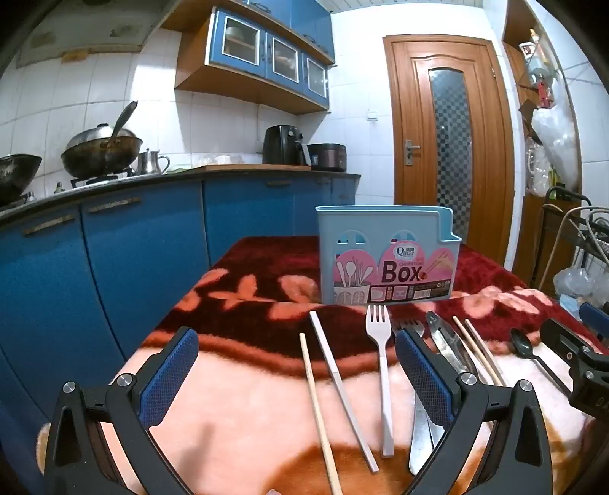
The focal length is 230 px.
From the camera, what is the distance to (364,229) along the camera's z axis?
0.246 m

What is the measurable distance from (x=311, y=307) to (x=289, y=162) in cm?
117.0

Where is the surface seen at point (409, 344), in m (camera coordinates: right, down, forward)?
(0.049, 0.038, 0.093)

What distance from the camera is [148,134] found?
83.2cm

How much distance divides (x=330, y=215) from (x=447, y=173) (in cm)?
146.5

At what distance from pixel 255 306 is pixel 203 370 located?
0.361 ft

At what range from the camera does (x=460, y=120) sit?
3.476ft

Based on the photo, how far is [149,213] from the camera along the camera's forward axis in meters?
0.530

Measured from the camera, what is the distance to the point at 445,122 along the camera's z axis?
1.126 metres

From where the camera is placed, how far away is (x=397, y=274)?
259 mm

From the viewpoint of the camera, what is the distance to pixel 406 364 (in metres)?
0.094

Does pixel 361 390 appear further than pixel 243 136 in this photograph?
No

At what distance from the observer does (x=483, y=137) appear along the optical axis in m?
1.001

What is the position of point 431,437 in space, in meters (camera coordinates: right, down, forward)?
(0.085, 0.113, 0.100)

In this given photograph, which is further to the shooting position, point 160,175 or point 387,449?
point 160,175

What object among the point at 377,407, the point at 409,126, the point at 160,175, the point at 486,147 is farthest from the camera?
the point at 409,126

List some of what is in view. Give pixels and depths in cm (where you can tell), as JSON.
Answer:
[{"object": "wok", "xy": [101, 150]}, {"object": "wooden chopstick", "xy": [318, 417], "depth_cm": 13.1}, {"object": "light-blue utensil box", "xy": [388, 255], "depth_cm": 25.2}, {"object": "white chopstick", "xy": [344, 399], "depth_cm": 14.4}, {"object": "black spoon", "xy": [527, 348]}, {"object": "white fork", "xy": [381, 366], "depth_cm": 16.5}]

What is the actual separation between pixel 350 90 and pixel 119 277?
1.814m
